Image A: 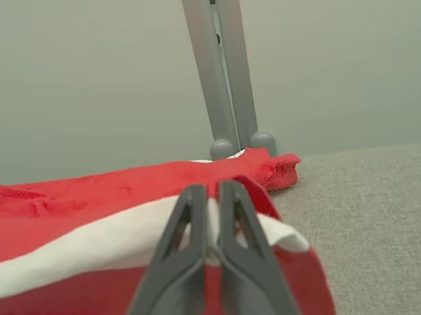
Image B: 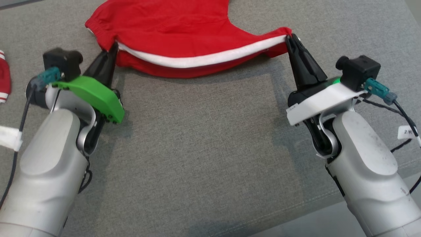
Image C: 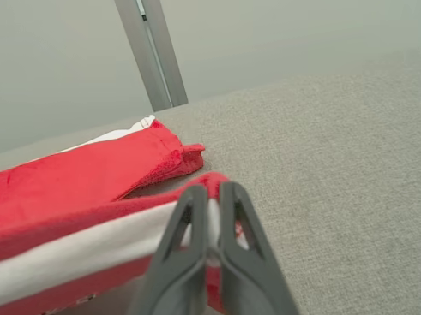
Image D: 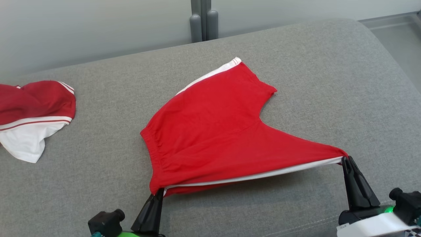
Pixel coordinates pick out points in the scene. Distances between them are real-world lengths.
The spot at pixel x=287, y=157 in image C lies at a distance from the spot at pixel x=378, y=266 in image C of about thirteen centimetres.
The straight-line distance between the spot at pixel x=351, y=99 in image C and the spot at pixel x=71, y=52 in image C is fifty-four centimetres.
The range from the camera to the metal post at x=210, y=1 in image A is fifty-eight centimetres.
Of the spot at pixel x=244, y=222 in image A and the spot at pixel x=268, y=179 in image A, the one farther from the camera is the spot at pixel x=268, y=179 in image A.
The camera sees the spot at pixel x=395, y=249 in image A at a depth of twenty-five centimetres.
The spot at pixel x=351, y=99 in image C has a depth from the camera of forty-three centimetres.
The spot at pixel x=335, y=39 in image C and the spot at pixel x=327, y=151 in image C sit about fifty-three centimetres from each other.
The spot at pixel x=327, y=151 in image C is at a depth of thirty-five centimetres.
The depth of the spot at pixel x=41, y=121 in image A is sixty-nine centimetres.
